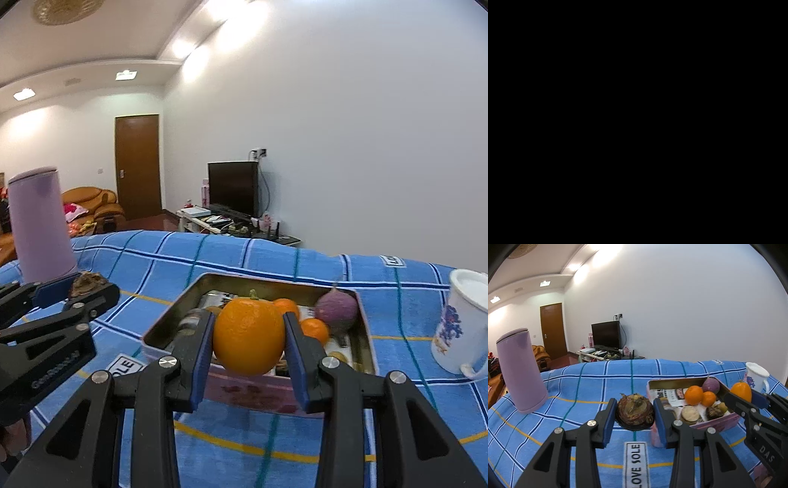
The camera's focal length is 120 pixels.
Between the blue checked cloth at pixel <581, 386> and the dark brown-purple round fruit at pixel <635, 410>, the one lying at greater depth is the blue checked cloth.
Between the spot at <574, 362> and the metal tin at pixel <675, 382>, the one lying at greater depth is the spot at <574, 362>.
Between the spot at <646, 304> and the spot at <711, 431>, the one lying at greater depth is the spot at <646, 304>.
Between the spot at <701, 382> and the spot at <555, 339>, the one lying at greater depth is the spot at <555, 339>.
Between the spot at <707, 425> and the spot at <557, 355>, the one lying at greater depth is the spot at <557, 355>.
